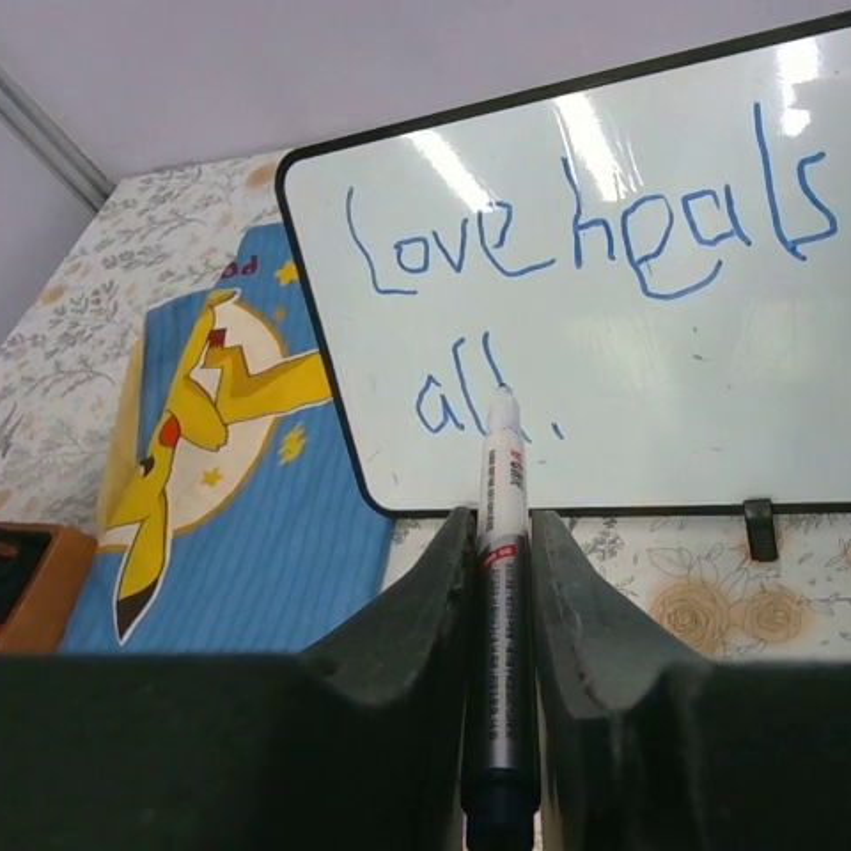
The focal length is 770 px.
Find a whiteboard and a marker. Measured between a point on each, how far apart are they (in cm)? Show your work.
Whiteboard: at (616, 240), depth ≈ 34.9 cm
Marker: at (500, 754), depth ≈ 9.4 cm
Difference in the image plane ≈ 13.7 cm
Depth difference = 34.9 - 9.4 = 25.5 cm
Straight-line distance = √(difference in the image plane² + depth difference²) = √(13.7² + 25.5²) = 28.9 cm
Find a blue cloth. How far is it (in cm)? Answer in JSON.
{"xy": [275, 557], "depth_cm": 48.6}
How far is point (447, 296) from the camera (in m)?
0.390
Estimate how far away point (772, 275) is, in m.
0.331
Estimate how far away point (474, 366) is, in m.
0.400
